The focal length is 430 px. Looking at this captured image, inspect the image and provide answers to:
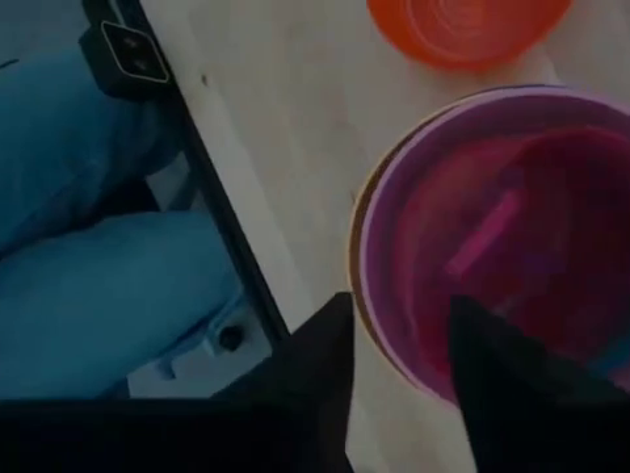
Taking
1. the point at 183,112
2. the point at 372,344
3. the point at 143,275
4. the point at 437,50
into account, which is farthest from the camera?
the point at 143,275

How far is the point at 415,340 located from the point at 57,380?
0.510 m

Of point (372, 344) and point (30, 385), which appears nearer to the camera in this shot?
point (372, 344)

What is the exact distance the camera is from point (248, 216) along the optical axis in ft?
1.129

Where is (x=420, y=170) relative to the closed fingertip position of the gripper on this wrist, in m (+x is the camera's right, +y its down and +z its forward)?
(0.030, -0.051, 0.097)

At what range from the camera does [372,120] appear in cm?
29.2

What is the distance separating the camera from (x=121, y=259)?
52.6 centimetres

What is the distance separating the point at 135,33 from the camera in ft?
1.106

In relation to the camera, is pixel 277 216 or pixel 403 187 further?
pixel 277 216

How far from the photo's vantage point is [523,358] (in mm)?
67

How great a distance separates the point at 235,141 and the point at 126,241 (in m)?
0.266

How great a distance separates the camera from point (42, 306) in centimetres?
52.9

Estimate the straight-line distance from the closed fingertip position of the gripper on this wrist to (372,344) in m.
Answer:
0.220

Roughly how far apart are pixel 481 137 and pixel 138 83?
0.253 m

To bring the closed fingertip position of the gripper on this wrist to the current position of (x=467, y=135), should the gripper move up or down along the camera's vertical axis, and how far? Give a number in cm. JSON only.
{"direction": "up", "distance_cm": 6.7}

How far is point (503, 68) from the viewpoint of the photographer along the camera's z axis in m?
0.253

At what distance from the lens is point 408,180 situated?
0.205 m

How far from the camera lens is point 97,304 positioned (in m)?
0.526

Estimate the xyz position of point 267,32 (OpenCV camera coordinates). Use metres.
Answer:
(-0.034, -0.148, 0.315)

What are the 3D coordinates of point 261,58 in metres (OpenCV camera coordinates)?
(-0.038, -0.131, 0.319)

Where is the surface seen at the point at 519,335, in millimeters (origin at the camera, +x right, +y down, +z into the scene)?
(38, 19, 76)

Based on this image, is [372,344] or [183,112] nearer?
[372,344]

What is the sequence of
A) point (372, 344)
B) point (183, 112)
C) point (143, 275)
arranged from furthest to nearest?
point (143, 275)
point (183, 112)
point (372, 344)

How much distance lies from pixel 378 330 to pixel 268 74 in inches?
8.35

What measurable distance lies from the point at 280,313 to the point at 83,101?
41.7cm

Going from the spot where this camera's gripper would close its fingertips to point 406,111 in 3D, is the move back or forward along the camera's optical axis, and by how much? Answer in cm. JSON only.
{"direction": "forward", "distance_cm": 17.4}

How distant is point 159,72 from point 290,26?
0.110 metres
